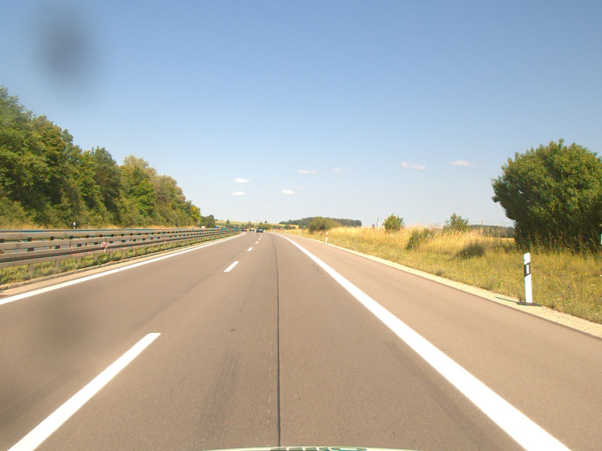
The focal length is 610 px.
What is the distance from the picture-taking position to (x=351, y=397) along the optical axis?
18.2 ft

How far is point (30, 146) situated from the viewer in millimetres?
60411

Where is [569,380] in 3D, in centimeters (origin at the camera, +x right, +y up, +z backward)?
(273, -150, -625)

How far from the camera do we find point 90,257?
898 inches

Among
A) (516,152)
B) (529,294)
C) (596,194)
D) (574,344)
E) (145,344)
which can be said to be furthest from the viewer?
(516,152)

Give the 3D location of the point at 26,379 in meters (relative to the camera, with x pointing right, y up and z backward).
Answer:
(-2.70, -1.45, -5.93)

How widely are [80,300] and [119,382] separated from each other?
6900mm

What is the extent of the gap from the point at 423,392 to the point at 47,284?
12.5 meters

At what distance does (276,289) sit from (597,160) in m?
12.3

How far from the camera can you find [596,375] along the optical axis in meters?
6.54

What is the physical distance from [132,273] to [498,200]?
14214 mm

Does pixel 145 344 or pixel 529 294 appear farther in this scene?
pixel 529 294

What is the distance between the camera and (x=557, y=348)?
7.96 metres

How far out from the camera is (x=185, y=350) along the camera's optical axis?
7439 mm

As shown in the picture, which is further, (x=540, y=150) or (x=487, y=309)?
(x=540, y=150)

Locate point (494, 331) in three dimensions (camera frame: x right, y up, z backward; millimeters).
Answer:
(2913, -1518, -9206)

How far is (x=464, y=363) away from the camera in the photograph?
697 centimetres

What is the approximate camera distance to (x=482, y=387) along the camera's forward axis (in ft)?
19.5

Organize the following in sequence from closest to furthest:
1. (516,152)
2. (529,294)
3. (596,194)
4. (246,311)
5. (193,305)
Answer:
(246,311) < (193,305) < (529,294) < (596,194) < (516,152)

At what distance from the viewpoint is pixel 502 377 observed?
6.35 meters

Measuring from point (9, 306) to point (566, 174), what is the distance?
58.5 ft

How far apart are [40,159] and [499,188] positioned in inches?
1953

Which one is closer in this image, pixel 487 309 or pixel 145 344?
pixel 145 344
